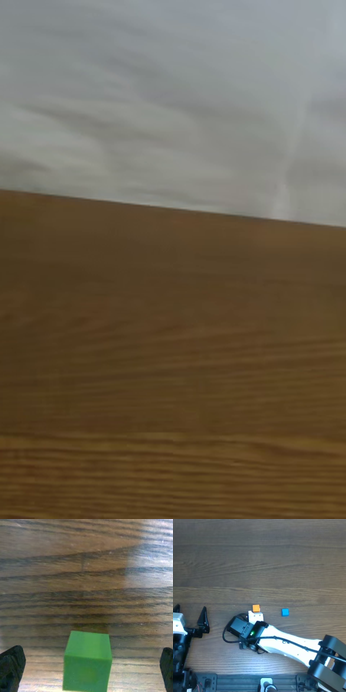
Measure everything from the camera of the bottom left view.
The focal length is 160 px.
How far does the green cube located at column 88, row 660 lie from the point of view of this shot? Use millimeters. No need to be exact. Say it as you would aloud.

Eighty-four millimetres

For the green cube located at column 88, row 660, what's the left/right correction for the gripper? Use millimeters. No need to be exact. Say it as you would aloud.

Two millimetres left

